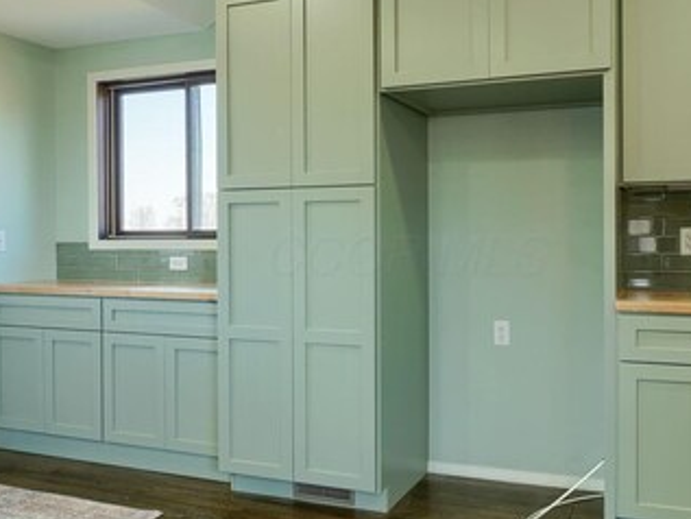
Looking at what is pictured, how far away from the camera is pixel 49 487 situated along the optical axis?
11.3 ft

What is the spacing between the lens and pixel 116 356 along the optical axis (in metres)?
3.69

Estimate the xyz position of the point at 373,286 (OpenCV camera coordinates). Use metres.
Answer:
(0.13, 0.11, 2.88)

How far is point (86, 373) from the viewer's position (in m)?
3.78

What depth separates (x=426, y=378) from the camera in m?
3.37

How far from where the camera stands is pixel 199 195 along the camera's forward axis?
4.17 m

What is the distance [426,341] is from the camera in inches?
132

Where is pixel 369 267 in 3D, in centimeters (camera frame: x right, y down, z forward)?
(11, 3, 288)

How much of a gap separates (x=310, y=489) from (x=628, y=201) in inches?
75.4

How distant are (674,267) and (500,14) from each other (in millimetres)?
1323

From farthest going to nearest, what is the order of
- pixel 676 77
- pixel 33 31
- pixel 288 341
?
pixel 33 31 → pixel 288 341 → pixel 676 77

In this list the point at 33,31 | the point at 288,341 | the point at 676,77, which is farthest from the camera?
the point at 33,31

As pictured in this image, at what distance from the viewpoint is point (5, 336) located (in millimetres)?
4053

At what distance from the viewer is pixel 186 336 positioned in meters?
3.50

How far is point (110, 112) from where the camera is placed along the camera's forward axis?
444 cm

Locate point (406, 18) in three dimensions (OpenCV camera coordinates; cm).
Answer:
(26, -98, 276)

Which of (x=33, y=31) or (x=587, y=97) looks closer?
(x=587, y=97)

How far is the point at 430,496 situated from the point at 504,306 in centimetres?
94

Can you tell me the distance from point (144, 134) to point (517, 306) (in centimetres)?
254

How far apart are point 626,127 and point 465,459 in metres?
1.74

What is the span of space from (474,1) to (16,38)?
2993mm

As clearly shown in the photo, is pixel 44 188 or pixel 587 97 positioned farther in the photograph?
pixel 44 188
